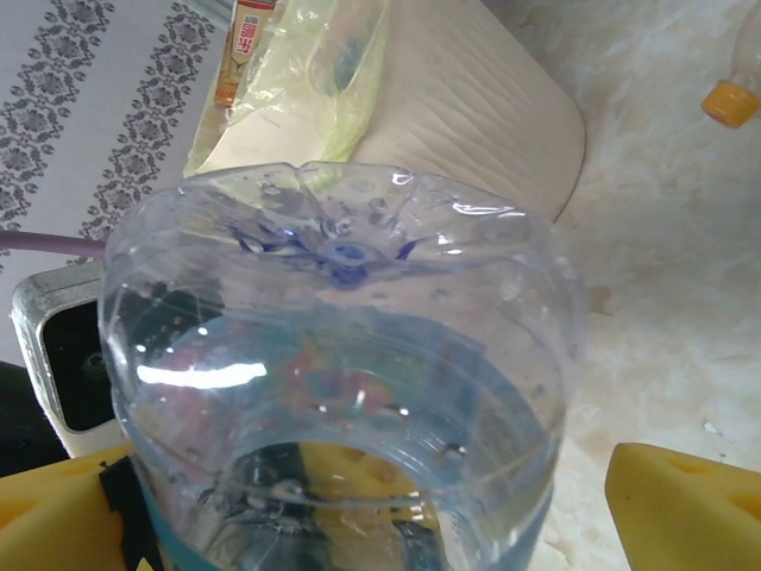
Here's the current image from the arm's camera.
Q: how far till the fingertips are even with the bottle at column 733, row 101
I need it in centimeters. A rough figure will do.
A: 26 centimeters
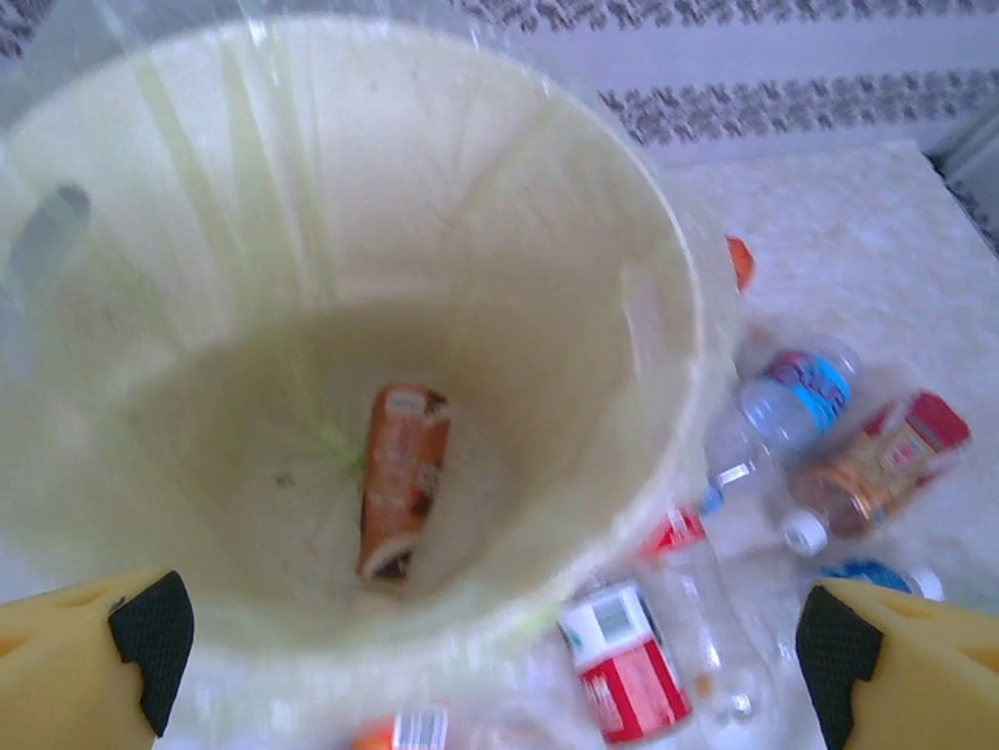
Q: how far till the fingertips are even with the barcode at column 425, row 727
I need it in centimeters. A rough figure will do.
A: 17 centimeters
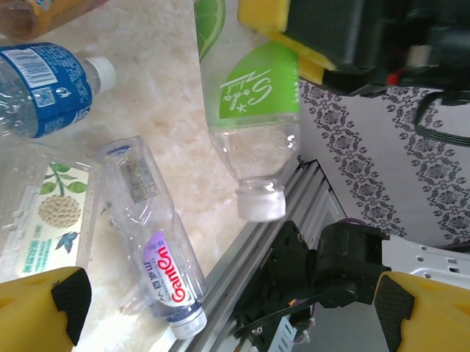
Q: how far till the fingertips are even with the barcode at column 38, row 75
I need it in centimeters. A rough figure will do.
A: 13 centimeters
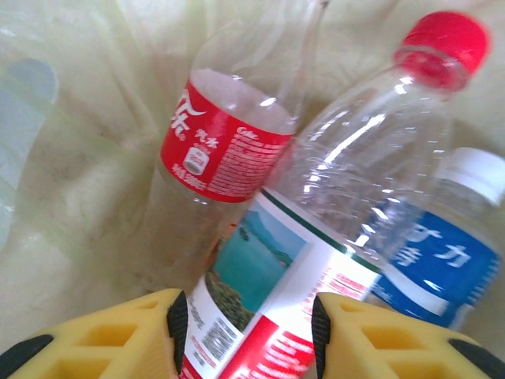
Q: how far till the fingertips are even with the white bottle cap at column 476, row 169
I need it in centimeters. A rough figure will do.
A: 7 centimeters
